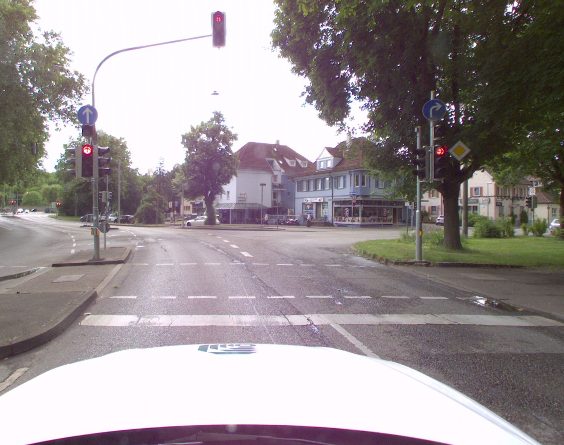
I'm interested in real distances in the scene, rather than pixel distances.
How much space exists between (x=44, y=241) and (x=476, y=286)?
19.1 meters

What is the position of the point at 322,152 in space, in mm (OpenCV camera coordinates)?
(5205, -9706, 50973)

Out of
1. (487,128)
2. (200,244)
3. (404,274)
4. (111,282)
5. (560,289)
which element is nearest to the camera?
(111,282)

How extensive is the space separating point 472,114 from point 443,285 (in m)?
7.94

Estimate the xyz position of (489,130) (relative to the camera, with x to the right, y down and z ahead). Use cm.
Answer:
(706, -321, 1375)

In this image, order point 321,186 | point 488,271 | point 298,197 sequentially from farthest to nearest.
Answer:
point 298,197 > point 321,186 > point 488,271

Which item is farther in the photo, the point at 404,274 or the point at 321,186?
the point at 321,186

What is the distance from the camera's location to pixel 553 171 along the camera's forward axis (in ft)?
86.4

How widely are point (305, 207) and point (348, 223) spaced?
9.59 meters

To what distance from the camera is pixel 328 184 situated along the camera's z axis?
50122 mm

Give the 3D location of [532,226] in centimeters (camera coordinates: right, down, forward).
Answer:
(1854, 19, 3074)

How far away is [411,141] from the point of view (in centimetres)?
1340

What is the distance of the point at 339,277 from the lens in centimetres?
885

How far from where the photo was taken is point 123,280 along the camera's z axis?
7411 mm

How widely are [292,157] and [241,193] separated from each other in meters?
14.4

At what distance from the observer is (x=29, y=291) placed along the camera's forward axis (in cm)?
614

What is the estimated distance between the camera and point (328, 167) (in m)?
50.1

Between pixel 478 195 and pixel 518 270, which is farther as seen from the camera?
pixel 478 195

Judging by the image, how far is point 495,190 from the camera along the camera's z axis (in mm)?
55342

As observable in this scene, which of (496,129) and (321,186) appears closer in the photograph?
(496,129)

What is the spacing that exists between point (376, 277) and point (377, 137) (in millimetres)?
10904

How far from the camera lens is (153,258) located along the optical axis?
36.1ft

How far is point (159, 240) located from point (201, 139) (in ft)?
60.1
